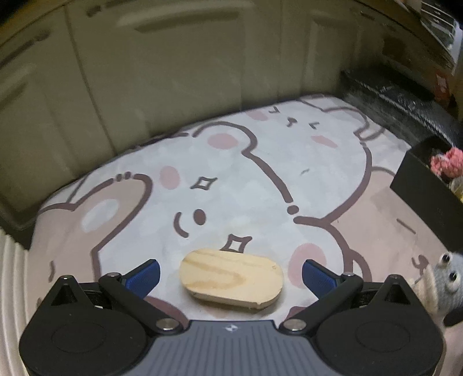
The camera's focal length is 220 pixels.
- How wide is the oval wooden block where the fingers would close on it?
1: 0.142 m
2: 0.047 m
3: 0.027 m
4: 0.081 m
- 2
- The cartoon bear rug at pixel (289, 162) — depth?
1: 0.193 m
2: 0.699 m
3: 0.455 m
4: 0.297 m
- 4
